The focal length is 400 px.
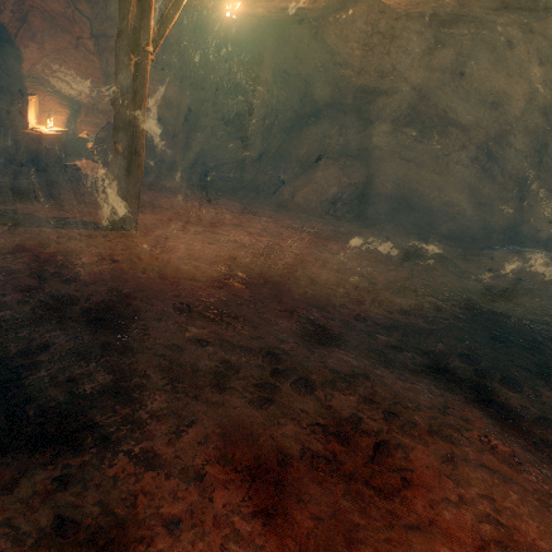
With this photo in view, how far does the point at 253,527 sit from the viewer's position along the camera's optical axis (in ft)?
8.24

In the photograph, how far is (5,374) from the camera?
3.14 meters

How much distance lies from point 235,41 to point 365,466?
11481 millimetres

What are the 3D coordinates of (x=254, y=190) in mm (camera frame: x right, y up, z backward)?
(-668, 2551, -11646)

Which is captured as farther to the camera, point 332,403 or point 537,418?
point 537,418

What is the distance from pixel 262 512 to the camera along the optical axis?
262cm

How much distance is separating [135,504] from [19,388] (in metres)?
1.41

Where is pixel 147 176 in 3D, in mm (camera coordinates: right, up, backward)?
(-3612, 2794, -10686)

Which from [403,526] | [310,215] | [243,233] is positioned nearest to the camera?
[403,526]

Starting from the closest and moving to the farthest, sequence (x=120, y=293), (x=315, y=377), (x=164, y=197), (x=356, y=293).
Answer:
1. (x=315, y=377)
2. (x=120, y=293)
3. (x=356, y=293)
4. (x=164, y=197)

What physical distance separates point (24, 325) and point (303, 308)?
3129 millimetres

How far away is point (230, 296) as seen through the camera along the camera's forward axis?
503 centimetres

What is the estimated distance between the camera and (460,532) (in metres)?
2.80

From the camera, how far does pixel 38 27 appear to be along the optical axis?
1161 centimetres

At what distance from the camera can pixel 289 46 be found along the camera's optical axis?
35.4 feet

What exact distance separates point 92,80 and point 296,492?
15.3 m

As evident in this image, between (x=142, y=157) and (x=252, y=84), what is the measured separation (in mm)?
5932

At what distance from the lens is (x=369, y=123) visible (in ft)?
36.7

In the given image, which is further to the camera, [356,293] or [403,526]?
[356,293]

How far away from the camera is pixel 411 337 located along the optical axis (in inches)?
199

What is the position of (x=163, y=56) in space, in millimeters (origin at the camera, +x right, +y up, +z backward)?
(-4091, 8002, -13513)

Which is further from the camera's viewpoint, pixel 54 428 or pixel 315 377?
pixel 315 377

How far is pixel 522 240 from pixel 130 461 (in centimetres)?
1157
